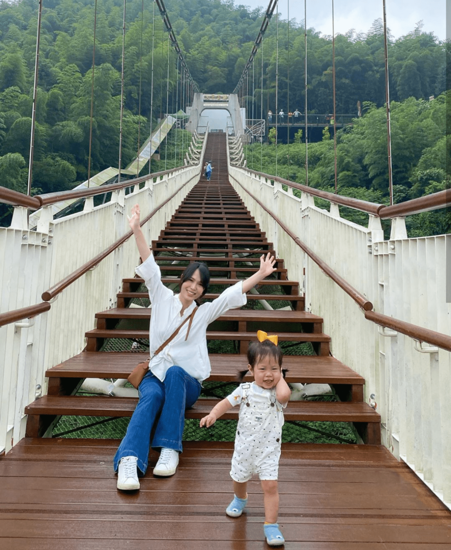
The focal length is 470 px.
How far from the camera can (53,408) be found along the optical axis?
93.7 inches

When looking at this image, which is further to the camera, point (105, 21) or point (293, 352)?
point (105, 21)

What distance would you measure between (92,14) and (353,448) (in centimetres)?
4091

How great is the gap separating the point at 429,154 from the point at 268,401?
2394 cm

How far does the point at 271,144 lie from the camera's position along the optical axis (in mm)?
38000

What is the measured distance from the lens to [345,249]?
3102mm

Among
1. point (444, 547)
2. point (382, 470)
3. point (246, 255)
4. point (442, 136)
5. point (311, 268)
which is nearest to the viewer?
point (444, 547)

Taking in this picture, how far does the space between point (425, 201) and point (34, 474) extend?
1924 mm

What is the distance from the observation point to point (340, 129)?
41219 millimetres

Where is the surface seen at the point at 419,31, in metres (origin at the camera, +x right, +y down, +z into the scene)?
(12.61, -15.86, 30.33)

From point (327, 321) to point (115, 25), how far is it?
46002 millimetres

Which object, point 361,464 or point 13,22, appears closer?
point 361,464

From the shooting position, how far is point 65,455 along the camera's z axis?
211 centimetres

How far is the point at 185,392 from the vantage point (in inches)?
84.6

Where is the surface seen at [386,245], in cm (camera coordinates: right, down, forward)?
(82, -15, 237)

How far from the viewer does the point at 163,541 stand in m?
1.49

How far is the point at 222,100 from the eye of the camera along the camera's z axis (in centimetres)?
5253

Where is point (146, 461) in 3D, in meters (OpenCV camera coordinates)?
(-0.33, 0.77, 1.93)

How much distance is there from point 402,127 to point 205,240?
870 inches

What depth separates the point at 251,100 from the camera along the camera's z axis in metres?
51.1

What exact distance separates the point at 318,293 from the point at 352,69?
105ft

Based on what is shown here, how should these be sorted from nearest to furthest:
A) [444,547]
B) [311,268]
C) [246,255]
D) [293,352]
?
1. [444,547]
2. [311,268]
3. [293,352]
4. [246,255]

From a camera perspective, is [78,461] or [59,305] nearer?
[78,461]
